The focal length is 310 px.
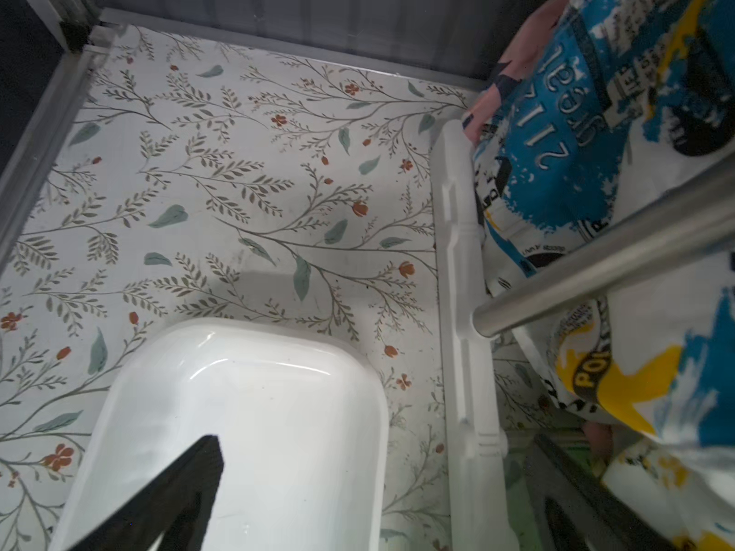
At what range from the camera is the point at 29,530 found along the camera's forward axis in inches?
7.98

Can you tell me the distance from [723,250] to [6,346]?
1.348ft

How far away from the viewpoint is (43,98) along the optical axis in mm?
341

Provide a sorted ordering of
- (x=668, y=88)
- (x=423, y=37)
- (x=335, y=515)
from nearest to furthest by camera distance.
1. (x=668, y=88)
2. (x=335, y=515)
3. (x=423, y=37)

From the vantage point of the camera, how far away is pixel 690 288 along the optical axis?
0.341ft

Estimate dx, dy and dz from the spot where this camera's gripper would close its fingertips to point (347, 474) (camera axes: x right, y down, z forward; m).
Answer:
(-0.016, 0.089, 0.136)

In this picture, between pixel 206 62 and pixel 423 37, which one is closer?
pixel 206 62

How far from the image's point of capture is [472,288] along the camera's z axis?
25.7 cm

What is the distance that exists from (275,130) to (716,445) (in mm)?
361

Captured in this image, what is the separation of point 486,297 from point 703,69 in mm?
172

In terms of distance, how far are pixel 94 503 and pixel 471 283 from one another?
27.4 cm

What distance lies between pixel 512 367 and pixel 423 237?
14.0 cm

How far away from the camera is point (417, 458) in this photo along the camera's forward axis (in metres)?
0.25

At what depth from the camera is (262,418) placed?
0.24 m

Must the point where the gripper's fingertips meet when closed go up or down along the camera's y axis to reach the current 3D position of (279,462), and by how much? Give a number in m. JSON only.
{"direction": "down", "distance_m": 0.079}

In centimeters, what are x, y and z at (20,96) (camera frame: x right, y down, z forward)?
(-36.3, -17.5, 32.8)

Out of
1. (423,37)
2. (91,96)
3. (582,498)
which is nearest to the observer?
(582,498)

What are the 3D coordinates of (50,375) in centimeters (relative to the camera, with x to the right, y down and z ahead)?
(-23.4, 6.9, 23.1)

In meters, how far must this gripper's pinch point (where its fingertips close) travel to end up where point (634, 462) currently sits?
0.14

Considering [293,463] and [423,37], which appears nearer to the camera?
[293,463]

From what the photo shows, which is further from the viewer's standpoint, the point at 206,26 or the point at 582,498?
the point at 206,26

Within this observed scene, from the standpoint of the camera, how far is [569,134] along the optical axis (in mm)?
194

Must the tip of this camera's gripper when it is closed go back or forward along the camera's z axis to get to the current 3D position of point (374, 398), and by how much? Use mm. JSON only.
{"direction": "forward", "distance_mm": 102}

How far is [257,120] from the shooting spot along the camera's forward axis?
0.33 metres

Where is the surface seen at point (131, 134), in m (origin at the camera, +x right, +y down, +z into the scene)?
(-0.228, -0.128, 0.301)

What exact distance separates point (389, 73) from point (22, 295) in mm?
403

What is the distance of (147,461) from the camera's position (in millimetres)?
211
